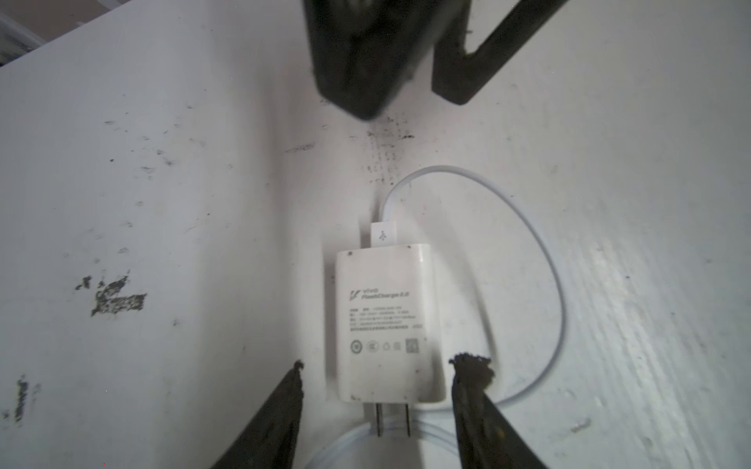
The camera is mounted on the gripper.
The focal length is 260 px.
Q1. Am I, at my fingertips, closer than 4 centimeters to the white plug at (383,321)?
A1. Yes

